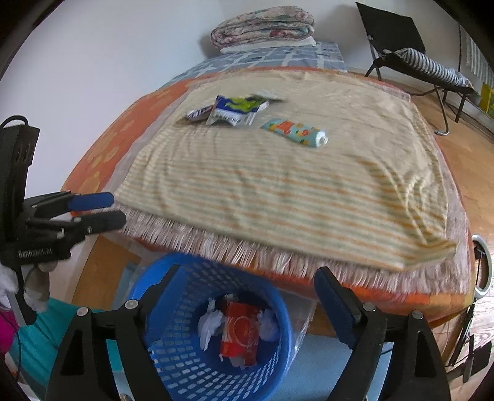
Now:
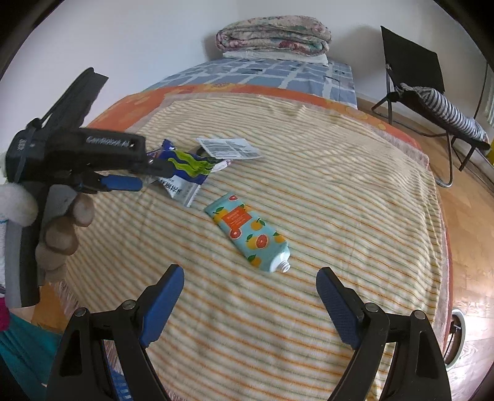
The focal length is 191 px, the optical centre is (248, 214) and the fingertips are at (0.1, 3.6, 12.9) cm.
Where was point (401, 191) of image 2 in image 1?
[388, 110]
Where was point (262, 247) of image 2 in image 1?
[307, 135]
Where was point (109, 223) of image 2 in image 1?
[182, 152]
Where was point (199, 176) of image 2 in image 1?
[252, 109]
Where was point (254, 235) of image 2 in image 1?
[299, 130]
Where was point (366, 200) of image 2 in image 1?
[364, 114]
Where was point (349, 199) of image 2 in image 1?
[353, 114]
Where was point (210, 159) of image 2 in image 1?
[257, 99]
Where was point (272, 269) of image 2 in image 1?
[317, 143]
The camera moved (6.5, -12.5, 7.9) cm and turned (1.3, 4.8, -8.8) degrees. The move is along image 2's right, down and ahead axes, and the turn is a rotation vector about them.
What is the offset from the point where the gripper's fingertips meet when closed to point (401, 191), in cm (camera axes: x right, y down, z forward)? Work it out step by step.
In image 1: (388, 110)
Lens distortion: too large to triangulate
Estimated depth ≈ 21.1 cm
Right of the camera ≈ 22.5 cm
Down from the camera ≈ -3.4 cm
From the fingertips = (right, down, depth) - fingertips = (22.5, -3.4, 21.1) - (0.1, 3.6, 12.9) = (22.4, -7.0, 8.2) cm
Between the fingers? no
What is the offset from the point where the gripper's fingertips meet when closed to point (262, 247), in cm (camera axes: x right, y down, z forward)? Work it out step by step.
In image 1: (307, 135)
Lens distortion: too large to triangulate
Estimated depth ≈ 17.3 cm
Right of the camera = (x - centre x) × depth / focal length = (262 - 248) × 17.3 / 191 = 1.3 cm
Down from the camera = (y - centre y) × depth / focal length = (247 - 214) × 17.3 / 191 = 3.0 cm
From the fingertips = (right, down, depth) - fingertips = (1.3, 3.0, 17.3) - (0.1, 3.6, 12.9) = (1.2, -0.6, 4.4) cm
Between the fingers? no
